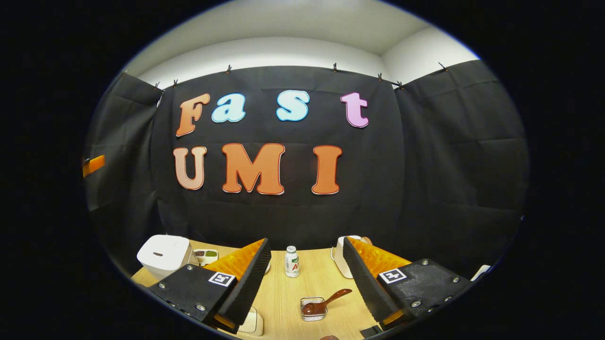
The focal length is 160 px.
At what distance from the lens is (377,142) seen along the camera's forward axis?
84.9 centimetres

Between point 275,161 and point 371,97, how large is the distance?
829mm

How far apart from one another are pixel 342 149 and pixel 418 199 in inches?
23.46

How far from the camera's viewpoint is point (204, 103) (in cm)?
70.7

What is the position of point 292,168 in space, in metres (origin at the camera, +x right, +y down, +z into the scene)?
(-0.061, -0.032, 0.791)

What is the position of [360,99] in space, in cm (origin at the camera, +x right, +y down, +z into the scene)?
(38.0, -56.5, 84.2)

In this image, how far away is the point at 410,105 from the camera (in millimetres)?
767

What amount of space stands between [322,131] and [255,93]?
0.483m

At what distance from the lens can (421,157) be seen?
718mm

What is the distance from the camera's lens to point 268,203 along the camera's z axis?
2.565ft

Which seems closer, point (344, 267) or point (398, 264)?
point (398, 264)

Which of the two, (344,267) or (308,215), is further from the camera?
(308,215)

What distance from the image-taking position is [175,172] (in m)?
0.706

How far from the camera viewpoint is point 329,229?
2.707 feet

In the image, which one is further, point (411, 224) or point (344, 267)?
point (411, 224)

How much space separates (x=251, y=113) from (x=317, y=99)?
401 mm

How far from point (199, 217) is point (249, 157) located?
21.60 inches

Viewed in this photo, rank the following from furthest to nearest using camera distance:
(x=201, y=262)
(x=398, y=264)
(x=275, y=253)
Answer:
(x=275, y=253) → (x=201, y=262) → (x=398, y=264)

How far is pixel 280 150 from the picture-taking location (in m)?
0.779

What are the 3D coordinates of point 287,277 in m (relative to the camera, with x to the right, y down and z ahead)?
(-0.073, 0.510, 0.504)

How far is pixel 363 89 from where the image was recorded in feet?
2.803

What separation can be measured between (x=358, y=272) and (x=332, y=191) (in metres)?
0.743

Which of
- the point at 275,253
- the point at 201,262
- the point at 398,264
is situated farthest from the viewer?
the point at 275,253
